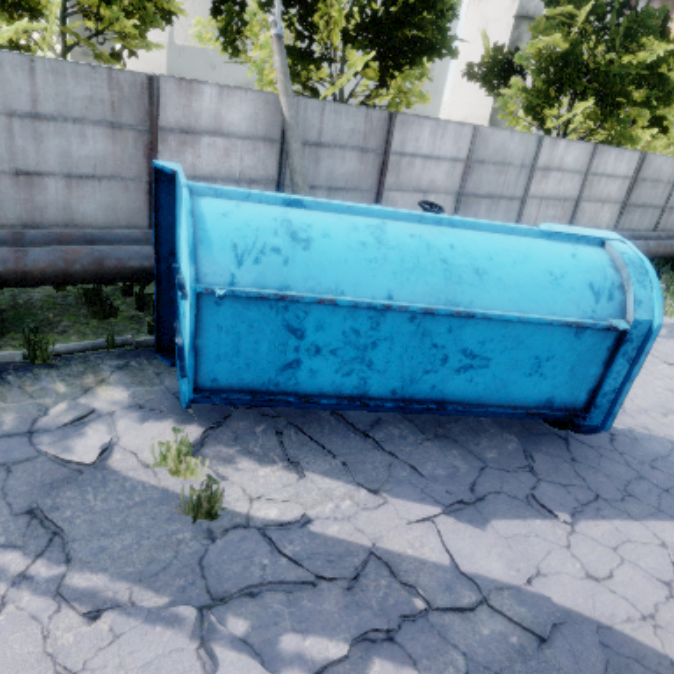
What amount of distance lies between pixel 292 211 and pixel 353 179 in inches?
317

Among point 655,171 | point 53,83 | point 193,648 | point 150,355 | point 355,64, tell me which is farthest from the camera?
point 655,171

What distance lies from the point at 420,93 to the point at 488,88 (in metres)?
5.03

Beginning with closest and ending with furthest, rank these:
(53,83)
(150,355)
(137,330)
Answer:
(150,355), (137,330), (53,83)

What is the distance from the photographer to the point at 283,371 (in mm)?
6554

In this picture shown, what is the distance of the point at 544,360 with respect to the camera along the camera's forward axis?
6957 millimetres

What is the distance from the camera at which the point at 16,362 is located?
7.88 meters

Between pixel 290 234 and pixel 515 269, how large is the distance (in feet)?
8.82

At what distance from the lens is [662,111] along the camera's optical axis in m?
24.6

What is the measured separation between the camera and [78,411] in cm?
686

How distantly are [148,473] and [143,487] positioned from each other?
229 mm

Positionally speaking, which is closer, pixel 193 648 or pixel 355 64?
pixel 193 648

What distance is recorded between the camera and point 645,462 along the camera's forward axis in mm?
7762

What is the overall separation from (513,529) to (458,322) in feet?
7.91

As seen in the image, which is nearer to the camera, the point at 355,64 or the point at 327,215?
the point at 327,215

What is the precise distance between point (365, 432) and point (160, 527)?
291 cm

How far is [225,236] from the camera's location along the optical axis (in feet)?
20.0

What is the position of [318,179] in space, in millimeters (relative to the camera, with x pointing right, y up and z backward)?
(-422, 3693, -13717)

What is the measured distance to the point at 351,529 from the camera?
5708 millimetres

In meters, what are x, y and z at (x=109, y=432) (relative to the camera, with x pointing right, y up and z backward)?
(-2.69, -1.16, -6.68)

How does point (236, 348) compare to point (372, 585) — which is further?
point (236, 348)

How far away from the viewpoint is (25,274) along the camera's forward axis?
8223mm

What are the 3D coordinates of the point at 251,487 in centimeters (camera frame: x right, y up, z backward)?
(-93, -167, -611)
